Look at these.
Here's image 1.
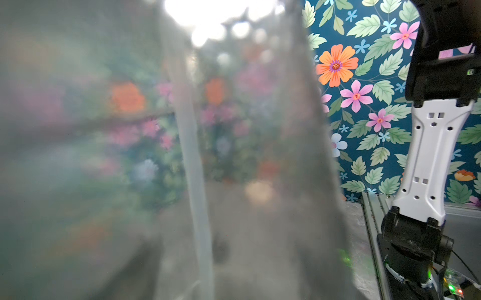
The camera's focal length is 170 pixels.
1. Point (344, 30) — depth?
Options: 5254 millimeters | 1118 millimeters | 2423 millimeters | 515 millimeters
515 millimeters
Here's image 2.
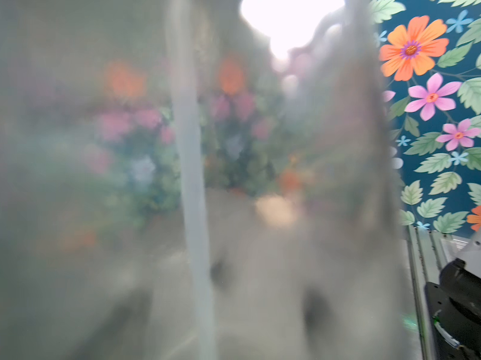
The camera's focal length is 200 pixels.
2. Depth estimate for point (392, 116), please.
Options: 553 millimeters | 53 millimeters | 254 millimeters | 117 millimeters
553 millimeters
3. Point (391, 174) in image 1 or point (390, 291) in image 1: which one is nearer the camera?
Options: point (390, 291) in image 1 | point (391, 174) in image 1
point (390, 291) in image 1
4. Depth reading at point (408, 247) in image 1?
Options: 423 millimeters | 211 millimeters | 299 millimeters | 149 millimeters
299 millimeters
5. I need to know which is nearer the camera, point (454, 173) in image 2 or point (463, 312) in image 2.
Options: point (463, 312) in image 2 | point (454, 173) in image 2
point (463, 312) in image 2
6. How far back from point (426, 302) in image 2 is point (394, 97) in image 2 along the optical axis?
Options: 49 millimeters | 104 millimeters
104 millimeters
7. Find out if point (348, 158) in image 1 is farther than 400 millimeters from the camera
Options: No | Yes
Yes
